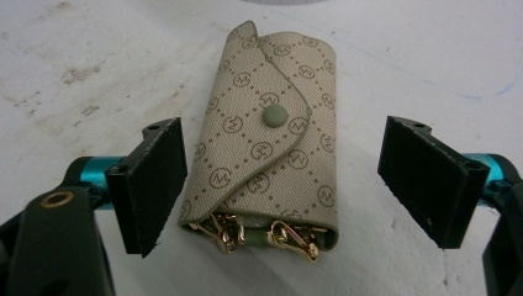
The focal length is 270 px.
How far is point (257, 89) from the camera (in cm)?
11.6
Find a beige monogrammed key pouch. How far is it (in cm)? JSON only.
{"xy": [260, 200], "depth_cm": 9.7}
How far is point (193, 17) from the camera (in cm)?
18.5
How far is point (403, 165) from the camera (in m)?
0.093
